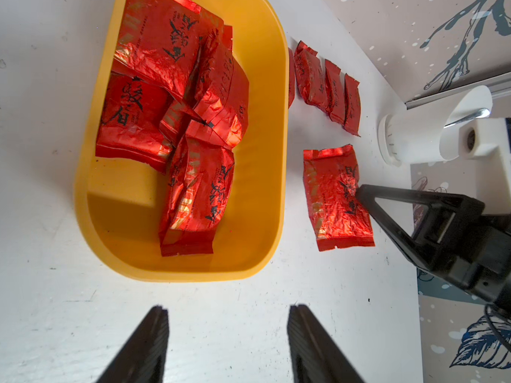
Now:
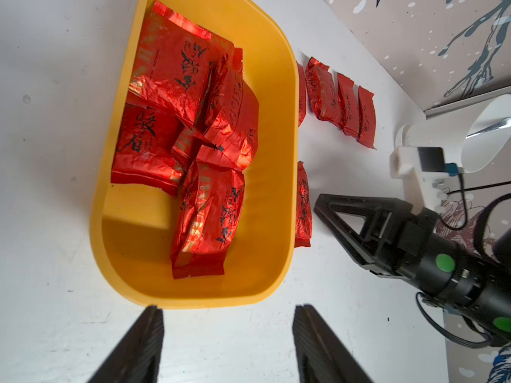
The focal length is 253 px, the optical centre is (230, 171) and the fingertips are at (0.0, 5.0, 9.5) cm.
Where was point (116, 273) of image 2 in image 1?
[106, 247]
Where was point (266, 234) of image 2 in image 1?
[255, 214]
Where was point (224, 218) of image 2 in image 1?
[213, 196]
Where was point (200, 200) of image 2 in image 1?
[189, 176]
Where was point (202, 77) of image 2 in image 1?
[191, 50]
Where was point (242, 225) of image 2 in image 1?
[231, 204]
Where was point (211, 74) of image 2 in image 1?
[201, 49]
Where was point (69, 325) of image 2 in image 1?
[52, 304]
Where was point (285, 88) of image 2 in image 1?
[276, 67]
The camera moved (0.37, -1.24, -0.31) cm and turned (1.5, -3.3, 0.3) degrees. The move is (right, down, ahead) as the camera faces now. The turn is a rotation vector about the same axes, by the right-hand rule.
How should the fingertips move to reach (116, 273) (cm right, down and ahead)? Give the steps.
In image 1: (106, 247)
Lens distortion: small, but non-square pixels can throw off triangulation
Depth ≈ 13.8 cm
Right of the camera ≈ -6.2 cm
Down from the camera ≈ 5.2 cm
Offset = (right, down, depth) - fingertips = (-6.2, 5.2, 13.8) - (0.0, 5.0, 9.5) = (-6.2, 0.2, 4.3) cm
Between the fingers? no
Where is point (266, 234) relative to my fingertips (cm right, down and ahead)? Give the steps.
In image 1: (255, 214)
Lens distortion: small, but non-square pixels can throw off triangulation
Depth ≈ 23.7 cm
Right of the camera ≈ 3.4 cm
Down from the camera ≈ 5.5 cm
Offset = (right, down, depth) - fingertips = (3.4, 5.5, 23.7) - (0.0, 5.0, 9.5) = (3.4, 0.5, 14.2) cm
Between the fingers? no
